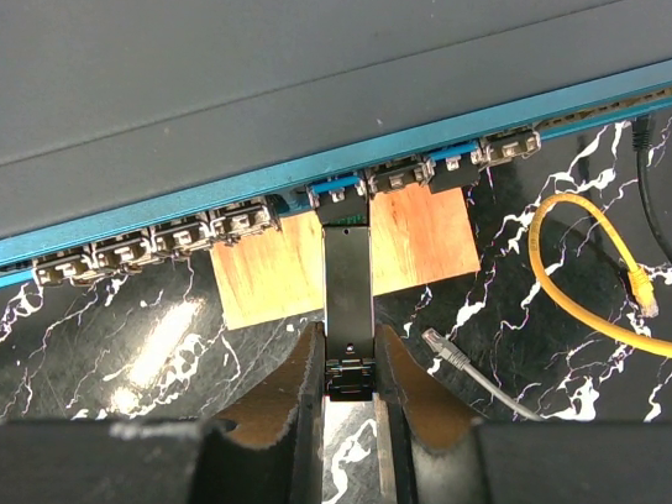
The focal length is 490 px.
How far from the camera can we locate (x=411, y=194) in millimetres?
409

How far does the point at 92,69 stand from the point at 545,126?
116 mm

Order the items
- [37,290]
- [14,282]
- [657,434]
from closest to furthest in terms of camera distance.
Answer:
[657,434]
[14,282]
[37,290]

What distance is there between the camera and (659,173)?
39.9 cm

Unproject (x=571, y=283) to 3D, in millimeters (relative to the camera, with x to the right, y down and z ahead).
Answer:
(201, 27, 404)

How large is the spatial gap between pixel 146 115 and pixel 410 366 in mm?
80

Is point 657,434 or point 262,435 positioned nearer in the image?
point 657,434

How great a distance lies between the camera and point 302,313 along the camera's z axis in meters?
0.427

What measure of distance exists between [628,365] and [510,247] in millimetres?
141

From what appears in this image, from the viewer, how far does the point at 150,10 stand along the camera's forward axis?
11.0 centimetres

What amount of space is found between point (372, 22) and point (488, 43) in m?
0.026

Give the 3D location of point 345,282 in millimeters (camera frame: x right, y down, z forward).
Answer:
(3, 8, 134)

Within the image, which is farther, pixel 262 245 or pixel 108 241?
pixel 262 245

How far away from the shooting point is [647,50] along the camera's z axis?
0.349 ft

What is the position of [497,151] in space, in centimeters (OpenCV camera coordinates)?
(3.9, -2.4, 11.7)

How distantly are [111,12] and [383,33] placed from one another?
0.198 feet

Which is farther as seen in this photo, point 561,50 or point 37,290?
point 37,290

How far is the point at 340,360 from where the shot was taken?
13.3 centimetres

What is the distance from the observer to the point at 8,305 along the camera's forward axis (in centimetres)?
45.8

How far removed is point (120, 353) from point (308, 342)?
379 mm

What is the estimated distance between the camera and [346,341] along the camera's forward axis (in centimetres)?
13.3

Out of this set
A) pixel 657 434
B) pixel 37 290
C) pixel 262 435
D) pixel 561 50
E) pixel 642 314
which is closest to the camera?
pixel 657 434

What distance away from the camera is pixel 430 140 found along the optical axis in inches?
4.20
